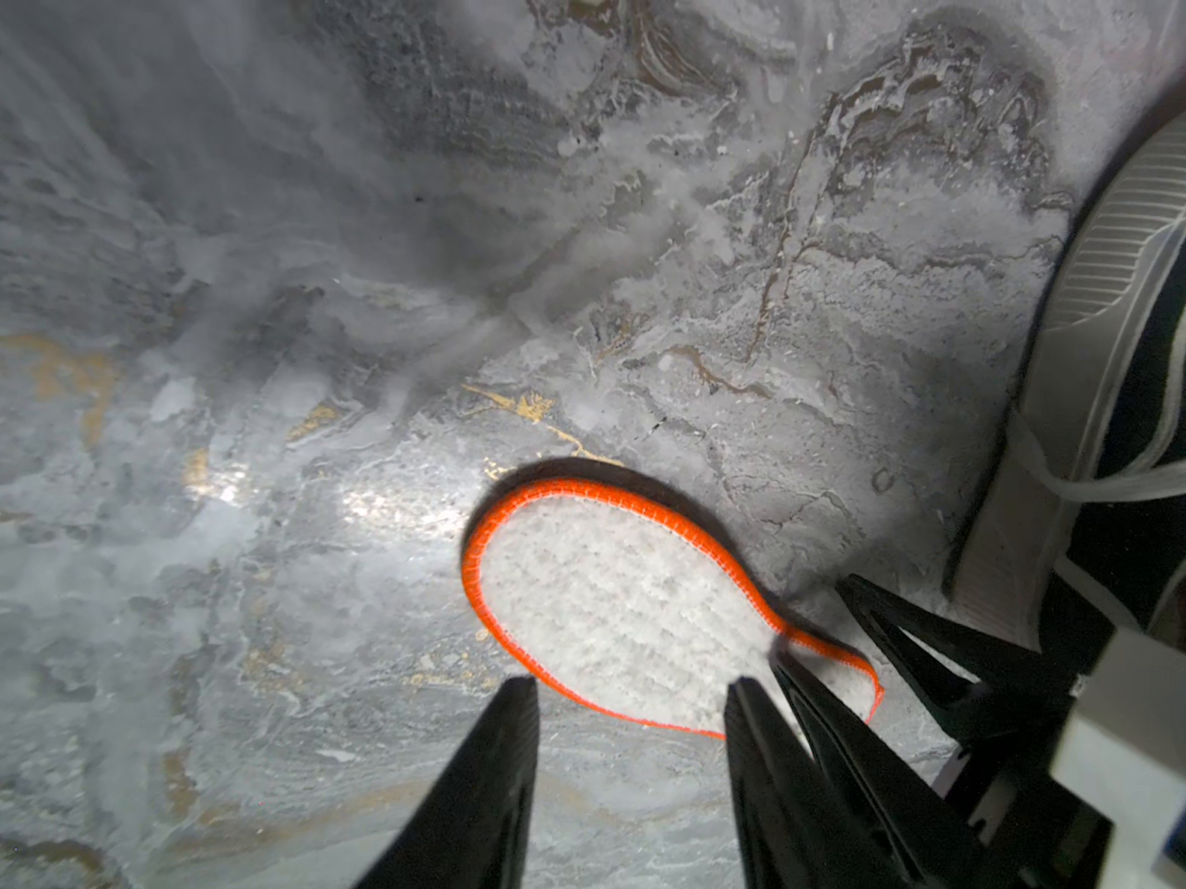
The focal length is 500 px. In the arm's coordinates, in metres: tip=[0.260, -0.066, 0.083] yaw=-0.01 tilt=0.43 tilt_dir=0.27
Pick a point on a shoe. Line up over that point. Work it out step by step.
Shoe: at (1182, 425)
Where the gripper would land: (539, 517)
Offset right in the picture: about 0.237 m
Offset up in the picture: about 0.012 m
Picture right, in the arm's axes = (cos(yaw), sin(yaw)) = (cos(-0.01), sin(-0.01)) = (1.000, -0.010)
Picture up, in the arm's axes = (-sin(yaw), cos(yaw)) = (0.010, 1.000)
Move = offset right * picture right + offset up * picture up = 0.237 * (1.000, -0.010) + 0.012 * (0.010, 1.000) = (0.237, 0.010) m
New position = tip + move = (0.260, -0.066) + (0.237, 0.010) = (0.497, -0.056) m
Distance to move = sqrt(0.237^2 + 0.010^2) = 0.237 m
Lined up already (within 0.02 m)? 0.237 >= 0.02, so no
